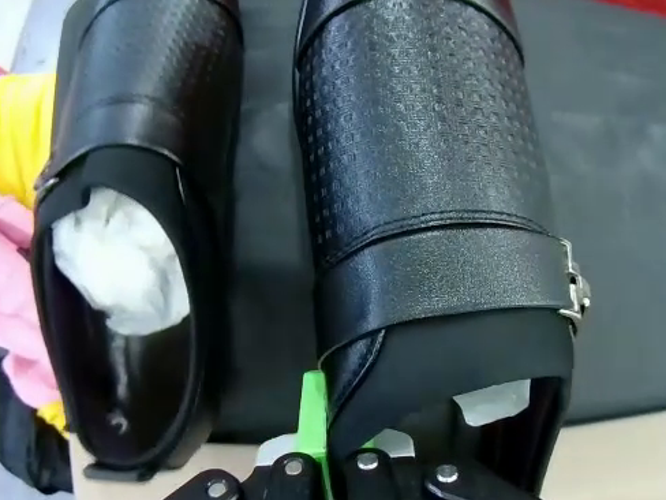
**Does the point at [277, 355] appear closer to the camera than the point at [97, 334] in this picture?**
no

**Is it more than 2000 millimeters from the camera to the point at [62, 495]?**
no

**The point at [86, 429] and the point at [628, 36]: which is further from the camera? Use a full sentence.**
Of the point at [86, 429] and the point at [628, 36], the one sitting further away is the point at [628, 36].

